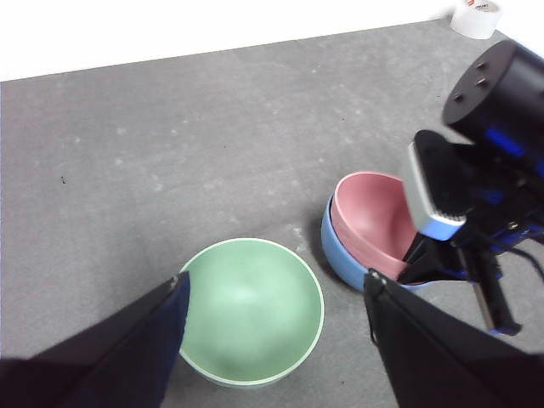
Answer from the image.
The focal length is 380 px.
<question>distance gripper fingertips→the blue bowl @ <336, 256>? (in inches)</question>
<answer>11.7in.</answer>
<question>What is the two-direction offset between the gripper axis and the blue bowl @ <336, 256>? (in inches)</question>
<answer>2.5in to the right / 5.1in down.</answer>
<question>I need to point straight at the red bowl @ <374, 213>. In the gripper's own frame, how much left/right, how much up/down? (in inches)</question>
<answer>4.8in to the right / 4.4in down.</answer>
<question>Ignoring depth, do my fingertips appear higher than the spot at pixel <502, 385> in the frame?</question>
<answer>Yes.</answer>
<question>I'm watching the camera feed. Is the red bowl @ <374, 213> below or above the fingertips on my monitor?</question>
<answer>Above.</answer>
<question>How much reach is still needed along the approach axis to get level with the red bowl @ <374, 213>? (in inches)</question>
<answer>13.4in.</answer>
